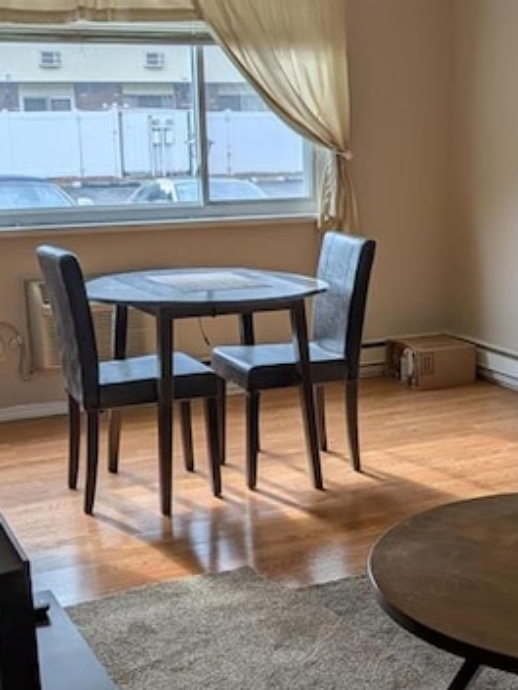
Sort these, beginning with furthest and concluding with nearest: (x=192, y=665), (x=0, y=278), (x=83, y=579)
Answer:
1. (x=0, y=278)
2. (x=83, y=579)
3. (x=192, y=665)

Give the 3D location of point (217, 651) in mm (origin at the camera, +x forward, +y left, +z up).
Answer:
(3073, 104, -792)

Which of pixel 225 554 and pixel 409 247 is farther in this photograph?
pixel 409 247

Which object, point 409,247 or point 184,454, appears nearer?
point 184,454

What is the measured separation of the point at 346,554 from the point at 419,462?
1022mm

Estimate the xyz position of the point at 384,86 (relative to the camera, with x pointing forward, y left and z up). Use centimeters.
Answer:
(604, -64, 131)

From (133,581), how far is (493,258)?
10.0ft

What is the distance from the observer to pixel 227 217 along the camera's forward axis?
584 centimetres

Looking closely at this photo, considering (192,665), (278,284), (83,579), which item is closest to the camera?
(192,665)

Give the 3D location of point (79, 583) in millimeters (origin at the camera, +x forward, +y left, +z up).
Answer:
(3582, 528, -708)

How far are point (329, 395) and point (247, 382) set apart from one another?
160cm

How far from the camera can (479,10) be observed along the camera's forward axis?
5881 mm

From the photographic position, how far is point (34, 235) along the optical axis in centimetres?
546

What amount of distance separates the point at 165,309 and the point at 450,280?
8.67 ft

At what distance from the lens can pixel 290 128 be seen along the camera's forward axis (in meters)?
5.85

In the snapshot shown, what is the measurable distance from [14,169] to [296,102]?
4.45ft

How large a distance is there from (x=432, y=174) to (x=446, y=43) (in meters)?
0.67

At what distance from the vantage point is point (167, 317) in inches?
161

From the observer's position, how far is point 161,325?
13.5 ft

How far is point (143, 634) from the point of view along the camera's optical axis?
10.5 ft

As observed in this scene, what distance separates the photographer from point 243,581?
139 inches

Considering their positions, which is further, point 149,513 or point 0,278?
point 0,278

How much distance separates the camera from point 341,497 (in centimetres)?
429
